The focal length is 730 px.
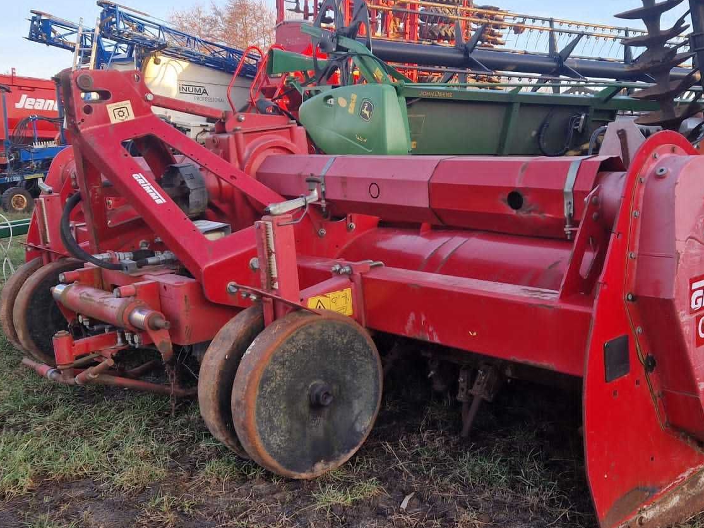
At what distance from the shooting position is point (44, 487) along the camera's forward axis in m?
2.99

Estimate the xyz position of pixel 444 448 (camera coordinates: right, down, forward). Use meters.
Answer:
(0.38, 0.76, 2.99)

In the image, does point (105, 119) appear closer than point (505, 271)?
No

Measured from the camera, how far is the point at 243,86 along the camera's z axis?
48.3ft

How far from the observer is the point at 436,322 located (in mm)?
2675

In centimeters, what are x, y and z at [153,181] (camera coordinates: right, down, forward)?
(-86, -37, 339)

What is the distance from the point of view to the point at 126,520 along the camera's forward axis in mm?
2684

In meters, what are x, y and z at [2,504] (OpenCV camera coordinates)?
(-1.26, 0.88, 2.87)

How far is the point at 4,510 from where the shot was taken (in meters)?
2.84

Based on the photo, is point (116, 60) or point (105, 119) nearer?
point (105, 119)

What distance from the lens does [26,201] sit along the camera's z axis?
1448cm

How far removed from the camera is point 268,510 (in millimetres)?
2650

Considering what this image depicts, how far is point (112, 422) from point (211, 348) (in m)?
1.04

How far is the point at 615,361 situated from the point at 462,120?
5.33m

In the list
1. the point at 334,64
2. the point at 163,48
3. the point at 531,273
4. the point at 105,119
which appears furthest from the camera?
the point at 163,48

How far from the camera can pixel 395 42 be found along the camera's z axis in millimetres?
8799

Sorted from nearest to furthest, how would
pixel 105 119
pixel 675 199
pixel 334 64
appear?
pixel 675 199 → pixel 105 119 → pixel 334 64

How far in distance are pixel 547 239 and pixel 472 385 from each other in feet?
2.27

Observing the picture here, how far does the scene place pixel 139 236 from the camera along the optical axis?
4173 mm

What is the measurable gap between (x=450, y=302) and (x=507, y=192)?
1.65ft

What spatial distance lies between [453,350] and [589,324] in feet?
3.25

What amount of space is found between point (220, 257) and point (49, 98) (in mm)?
16747

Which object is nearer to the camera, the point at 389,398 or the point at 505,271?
the point at 505,271
